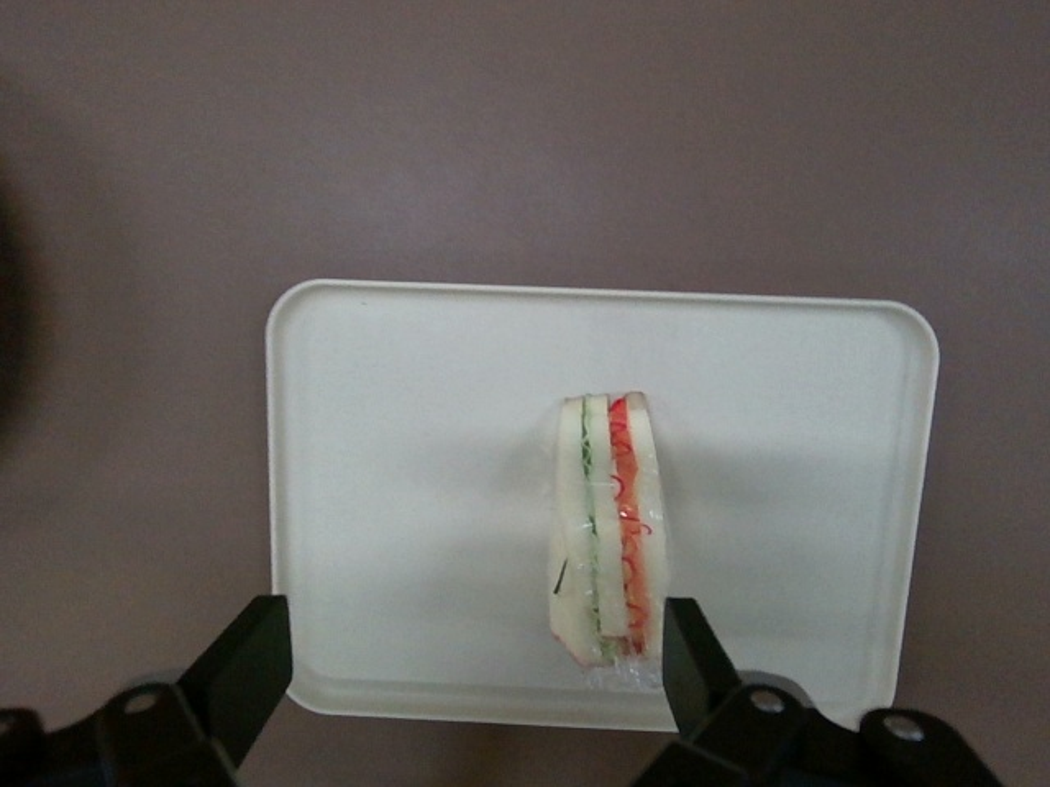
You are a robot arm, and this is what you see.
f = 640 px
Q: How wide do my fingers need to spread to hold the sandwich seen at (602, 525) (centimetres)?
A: ~5.9 centimetres.
